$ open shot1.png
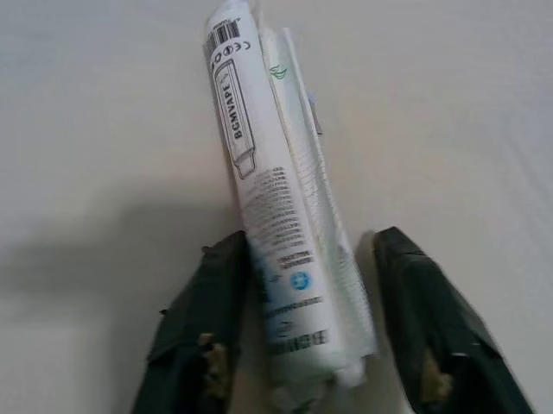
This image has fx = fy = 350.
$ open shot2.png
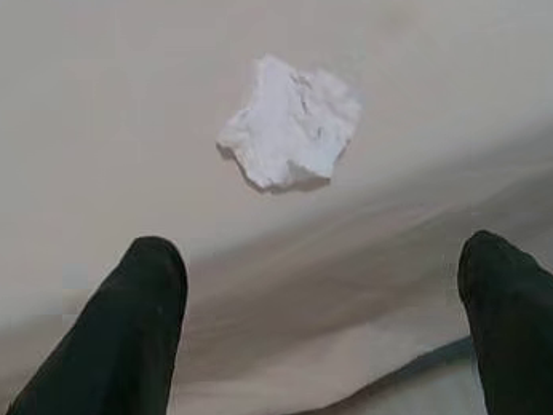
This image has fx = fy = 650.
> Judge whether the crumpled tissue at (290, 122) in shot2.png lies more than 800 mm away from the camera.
no
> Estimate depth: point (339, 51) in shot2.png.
423 mm
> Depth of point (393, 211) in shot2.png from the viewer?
395 mm
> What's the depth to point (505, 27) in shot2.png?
415 mm
